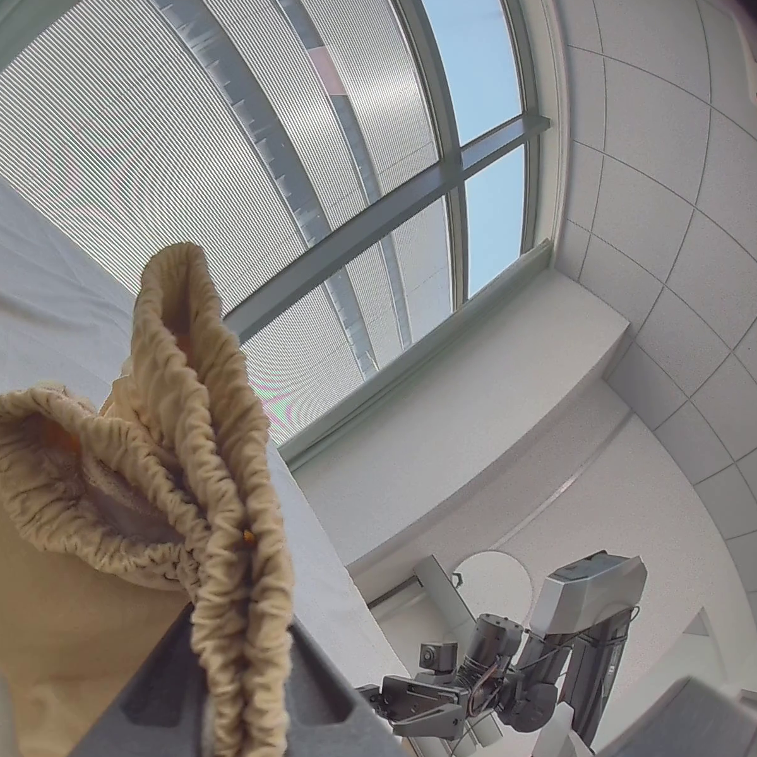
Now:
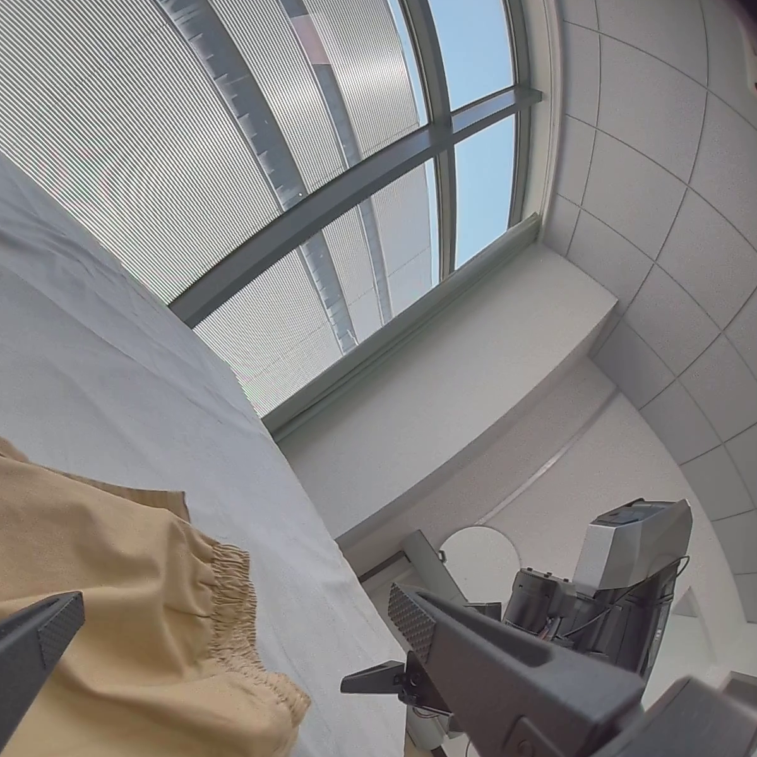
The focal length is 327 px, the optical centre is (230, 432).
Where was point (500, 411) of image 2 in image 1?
[514, 438]
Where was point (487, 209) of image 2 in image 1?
[499, 237]
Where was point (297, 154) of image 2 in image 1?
[316, 196]
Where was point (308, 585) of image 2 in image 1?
[315, 613]
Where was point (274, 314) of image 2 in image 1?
[295, 347]
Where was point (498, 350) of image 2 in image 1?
[513, 378]
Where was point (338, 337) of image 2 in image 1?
[356, 357]
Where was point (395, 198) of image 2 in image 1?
[411, 233]
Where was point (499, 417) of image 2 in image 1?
[513, 444]
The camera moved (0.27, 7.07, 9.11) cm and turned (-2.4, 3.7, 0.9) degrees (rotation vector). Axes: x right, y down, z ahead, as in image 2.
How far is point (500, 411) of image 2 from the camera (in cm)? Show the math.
Match in image 1: (514, 438)
Lens distortion: too large to triangulate
Depth by eye ≈ 162.4 cm
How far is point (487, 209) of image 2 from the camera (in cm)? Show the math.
Match in image 1: (499, 237)
Lens distortion: too large to triangulate
Depth by eye ≈ 159.0 cm
